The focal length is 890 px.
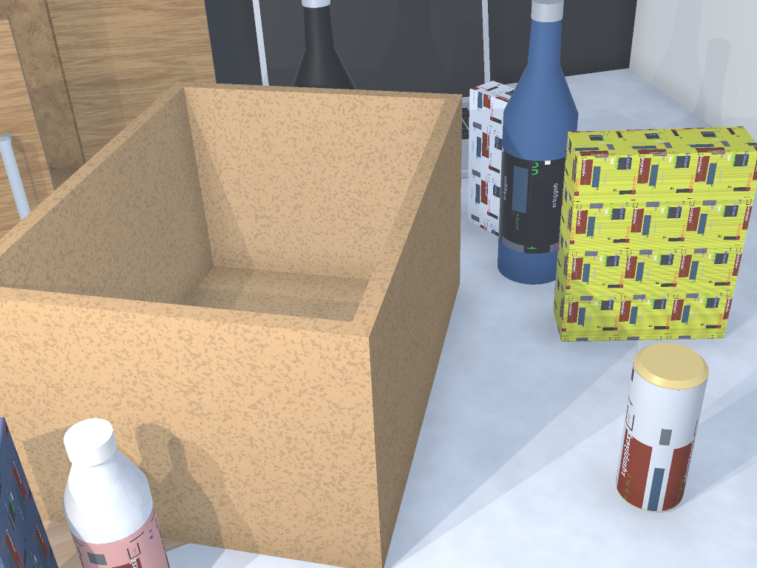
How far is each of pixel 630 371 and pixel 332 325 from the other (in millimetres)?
406

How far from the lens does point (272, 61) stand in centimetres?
133.3

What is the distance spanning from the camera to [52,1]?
3.729ft

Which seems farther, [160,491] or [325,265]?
[325,265]

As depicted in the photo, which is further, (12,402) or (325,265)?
(325,265)

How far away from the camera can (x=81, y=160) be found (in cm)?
125.5

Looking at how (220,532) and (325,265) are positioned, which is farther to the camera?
(325,265)

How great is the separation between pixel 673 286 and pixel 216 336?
48.3cm

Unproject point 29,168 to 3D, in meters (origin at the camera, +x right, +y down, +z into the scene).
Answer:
(-0.347, -0.115, 0.885)

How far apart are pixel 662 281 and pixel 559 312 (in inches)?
4.18

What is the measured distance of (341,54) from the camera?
4.413ft

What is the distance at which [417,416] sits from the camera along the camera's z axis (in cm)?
76.7

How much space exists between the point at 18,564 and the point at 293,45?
37.78 inches

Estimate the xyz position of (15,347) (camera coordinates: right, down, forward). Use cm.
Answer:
(-25.2, 4.4, 61.9)

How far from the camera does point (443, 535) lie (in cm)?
69.6

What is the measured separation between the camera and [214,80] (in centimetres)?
122.1

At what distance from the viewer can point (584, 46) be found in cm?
148.8
